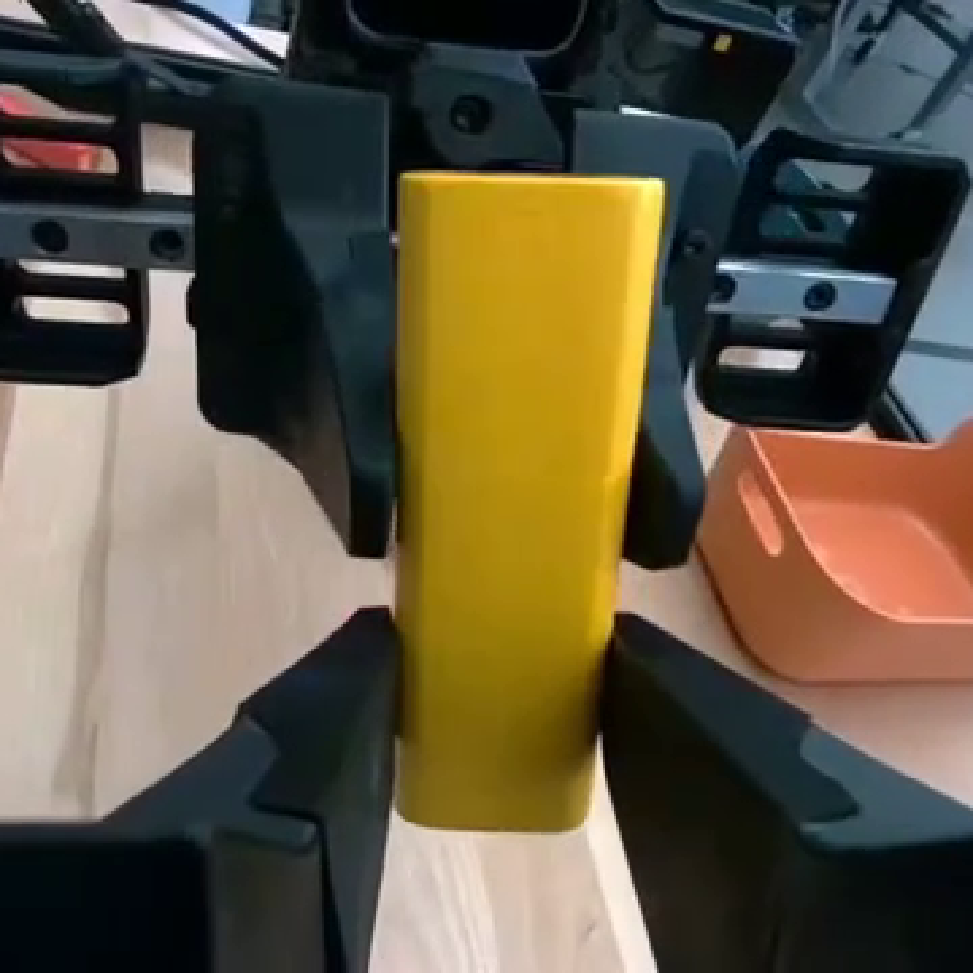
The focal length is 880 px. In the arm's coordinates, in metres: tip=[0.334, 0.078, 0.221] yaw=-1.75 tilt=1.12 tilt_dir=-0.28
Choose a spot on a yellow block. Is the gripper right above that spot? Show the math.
Yellow block: pixel (531, 487)
Where the gripper would land: (500, 639)
Error right in the picture ≈ -0.004 m
Error up in the picture ≈ 0.000 m
Picture right, in the arm's axes = (cos(yaw), sin(yaw)) = (cos(-1.75), sin(-1.75)) = (-0.178, -0.984)
Picture up, in the arm's axes = (-sin(yaw), cos(yaw)) = (0.984, -0.178)
Move = error right · picture right + error up · picture up = -0.004 · (-0.178, -0.984) + 0.000 · (0.984, -0.178) = (0.001, 0.004) m
Target = tip + move = (0.334, 0.078) + (0.001, 0.004) = (0.335, 0.082) m
Length of the move = √(0.001² + 0.004²) = 0.004 m
Lined up (within 0.02 m)? 0.004 < 0.02, so yes
